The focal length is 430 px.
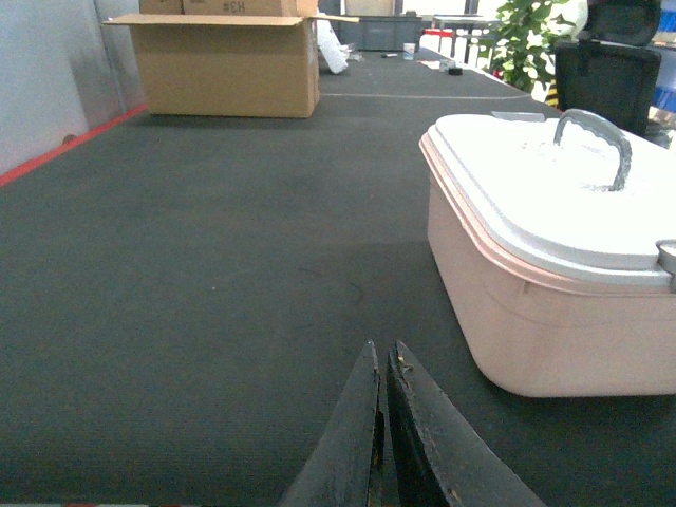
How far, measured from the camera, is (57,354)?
396 mm

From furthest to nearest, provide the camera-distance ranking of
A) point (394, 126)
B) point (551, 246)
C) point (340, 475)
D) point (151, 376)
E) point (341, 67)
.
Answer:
point (341, 67)
point (394, 126)
point (151, 376)
point (551, 246)
point (340, 475)

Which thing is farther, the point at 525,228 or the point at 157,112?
the point at 157,112

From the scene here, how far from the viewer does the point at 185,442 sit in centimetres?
32.6

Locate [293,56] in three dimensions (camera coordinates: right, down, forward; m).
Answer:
(-0.135, -0.532, 1.097)

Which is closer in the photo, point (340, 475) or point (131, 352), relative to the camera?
point (340, 475)

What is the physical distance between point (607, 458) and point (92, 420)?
40.2 cm

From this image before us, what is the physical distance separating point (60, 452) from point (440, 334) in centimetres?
33.4

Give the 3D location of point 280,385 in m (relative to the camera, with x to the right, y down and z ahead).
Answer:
(-0.057, 0.107, 0.372)

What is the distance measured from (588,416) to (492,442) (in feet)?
0.29

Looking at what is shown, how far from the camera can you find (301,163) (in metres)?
0.87

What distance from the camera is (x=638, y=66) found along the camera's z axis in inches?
56.69

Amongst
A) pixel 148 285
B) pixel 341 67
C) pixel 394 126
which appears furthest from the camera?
pixel 341 67

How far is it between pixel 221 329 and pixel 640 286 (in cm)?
35.5

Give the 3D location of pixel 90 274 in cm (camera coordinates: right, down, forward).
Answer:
(-30.7, 1.4, 51.3)

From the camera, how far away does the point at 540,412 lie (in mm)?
348

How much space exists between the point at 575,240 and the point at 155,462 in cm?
32.9

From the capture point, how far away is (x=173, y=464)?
313 millimetres

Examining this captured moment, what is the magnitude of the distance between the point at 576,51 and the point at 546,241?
1.81m

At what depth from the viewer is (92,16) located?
109.5 centimetres

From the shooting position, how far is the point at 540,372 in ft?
1.05

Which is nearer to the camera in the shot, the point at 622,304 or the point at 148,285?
the point at 622,304

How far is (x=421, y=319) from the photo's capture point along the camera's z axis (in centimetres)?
44.5
